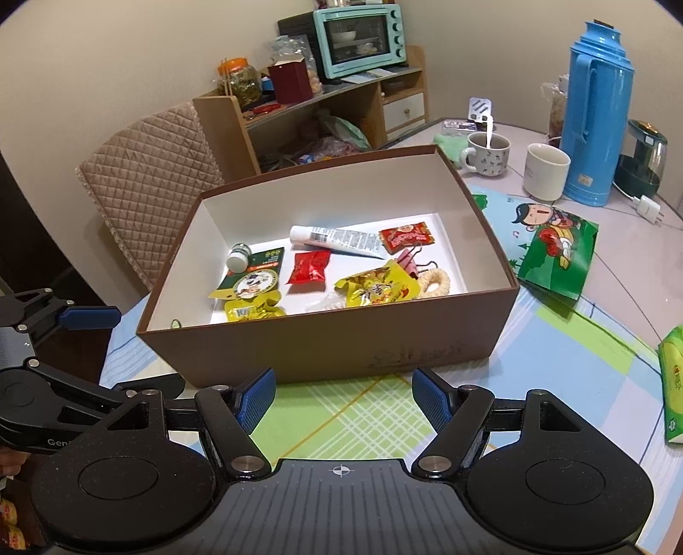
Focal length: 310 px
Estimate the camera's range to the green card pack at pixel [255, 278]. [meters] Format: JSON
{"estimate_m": 0.428}
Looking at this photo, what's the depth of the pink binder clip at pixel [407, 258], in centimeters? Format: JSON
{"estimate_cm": 38.3}
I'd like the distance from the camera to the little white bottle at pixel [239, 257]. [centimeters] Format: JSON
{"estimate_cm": 43.2}
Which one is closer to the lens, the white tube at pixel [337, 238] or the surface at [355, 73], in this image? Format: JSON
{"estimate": "white tube at pixel [337, 238]"}
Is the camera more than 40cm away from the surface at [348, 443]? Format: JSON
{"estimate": false}
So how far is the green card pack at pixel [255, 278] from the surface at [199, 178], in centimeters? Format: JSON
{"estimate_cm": 72.3}
